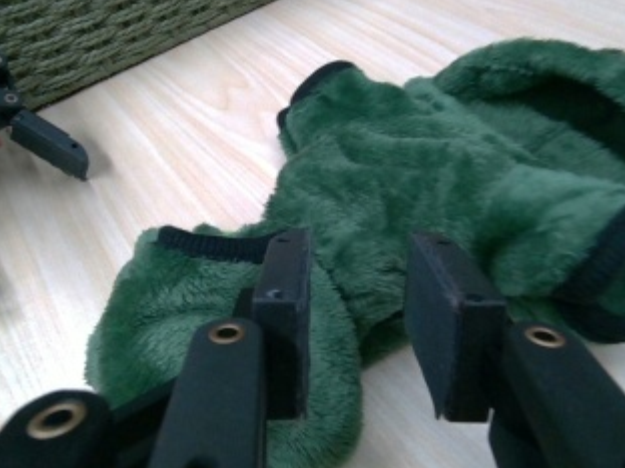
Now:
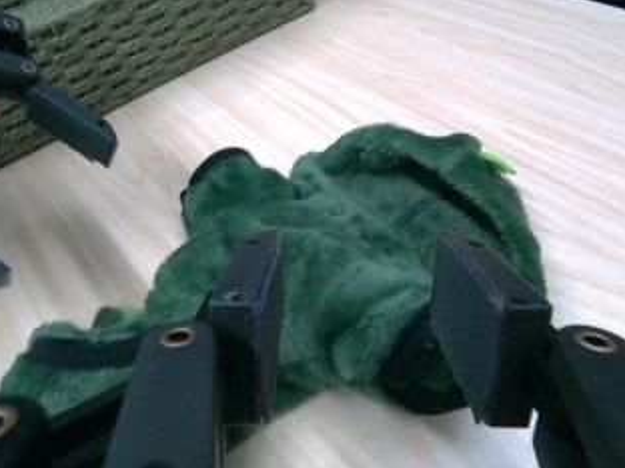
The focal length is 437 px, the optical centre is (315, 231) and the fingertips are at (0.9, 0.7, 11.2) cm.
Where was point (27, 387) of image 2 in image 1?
[165, 270]
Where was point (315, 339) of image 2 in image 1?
[474, 249]
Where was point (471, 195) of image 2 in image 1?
out of view
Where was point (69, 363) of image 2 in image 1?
[205, 251]
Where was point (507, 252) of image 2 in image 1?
out of view
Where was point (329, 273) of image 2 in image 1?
[490, 176]
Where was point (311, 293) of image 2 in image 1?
[469, 196]
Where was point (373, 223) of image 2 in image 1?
[508, 143]
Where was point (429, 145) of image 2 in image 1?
[584, 53]
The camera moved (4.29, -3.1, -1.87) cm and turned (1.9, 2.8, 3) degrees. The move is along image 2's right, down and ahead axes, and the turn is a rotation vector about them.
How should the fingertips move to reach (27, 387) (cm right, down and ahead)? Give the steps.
Match in image 1: (165, 270)
Lens distortion: small
Without the rotation = (165, 270) rotated by (-1.9, -2.8, -3) degrees = (143, 294)
Disparity in x = 143 − 27 = 116 px
Pixels from centre = 143 − 315 = -172 px
Depth = (focal length × move right − pixels from centre × move ahead) / disparity = (437 × 4.29 − (-172) × (-1.87)) / 116 = (1874.73 − 321.64) / 116 = 1553.09 / 116 = 13.4 cm
Right of the camera ≈ -9.0 cm
Down from the camera ≈ 4.8 cm
Offset = (right, down, depth) − fingertips = (-9.0, 4.8, 13.4) − (0.9, 0.7, 11.2) = (-9.9, 4.1, 2.2) cm
Is that point where the fingertips would close? no
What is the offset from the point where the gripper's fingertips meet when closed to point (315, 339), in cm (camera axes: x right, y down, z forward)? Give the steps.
Match in image 1: (474, 249)
Lens distortion: small
Without the rotation = (474, 249) rotated by (-1.9, -2.8, -3) degrees = (452, 255)
Disparity in x = 452 − 315 = 137 px
Pixels from centre = 452 − 315 = 137 px
Depth = (focal length × move right − pixels from centre × move ahead) / disparity = (437 × 4.29 − 137 × (-1.87)) / 137 = (1874.73 − (-256.19)) / 137 = 2130.92 / 137 = 15.6 cm
Right of the camera = (x − centre x) × depth / focal length = (315 − 315) × 15.6 / 437 = 0.0 cm
Down from the camera = (y − centre y) × depth / focal length = (339 − 231) × 15.6 / 437 = 3.9 cm
Offset = (right, down, depth) − fingertips = (0.0, 3.9, 15.6) − (0.9, 0.7, 11.2) = (-0.9, 3.2, 4.4) cm
Is that point where the fingertips would close? no
